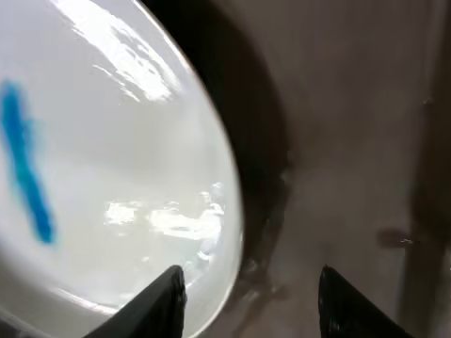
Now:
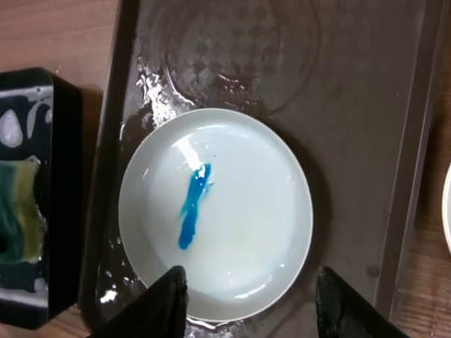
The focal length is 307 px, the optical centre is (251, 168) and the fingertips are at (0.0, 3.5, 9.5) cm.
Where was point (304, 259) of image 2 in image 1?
[241, 239]
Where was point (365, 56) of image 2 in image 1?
out of view
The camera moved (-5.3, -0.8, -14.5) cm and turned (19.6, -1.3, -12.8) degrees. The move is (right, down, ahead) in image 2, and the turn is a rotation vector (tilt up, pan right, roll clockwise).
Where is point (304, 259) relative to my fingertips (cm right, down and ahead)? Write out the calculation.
Match in image 1: (241, 239)
Lens distortion: small
With the camera's turn undone = (241, 239) rotated by (-19.6, 1.3, 12.8) degrees = (216, 359)
Disparity in y = 359 - 259 = 100 px
Pixels from centre = 359 - 168 = 191 px
Depth = (focal length * move down - pixels from centre * move ahead) / disparity = (307 * (-0.8) - 191 * (-14.5)) / 100 = (-245.6 - (-2769.5)) / 100 = 2523.9 / 100 = 25.2 cm
Right of the camera = (x - centre x) * depth / focal length = (304 - 251) * 25.2 / 307 = 4.4 cm
Down from the camera = (y - centre y) * depth / focal length = (259 - 168) * 25.2 / 307 = 7.5 cm
From the fingertips = (right, down, depth) - fingertips = (4.4, 7.5, 25.2) - (0.0, 3.5, 9.5) = (4.4, 4.0, 15.7) cm
Would closing now pinch that exact spot? no
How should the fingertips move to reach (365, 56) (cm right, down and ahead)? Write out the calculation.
Match in image 1: out of view, so can't triangulate
Depth by eye ≈ 25.1 cm
Right of the camera ≈ 9.4 cm
Down from the camera ≈ -9.3 cm
From the fingertips = (right, down, depth) - fingertips = (9.4, -9.3, 25.1) - (0.0, 3.5, 9.5) = (9.4, -12.8, 15.6) cm
Would closing now pinch that exact spot? no
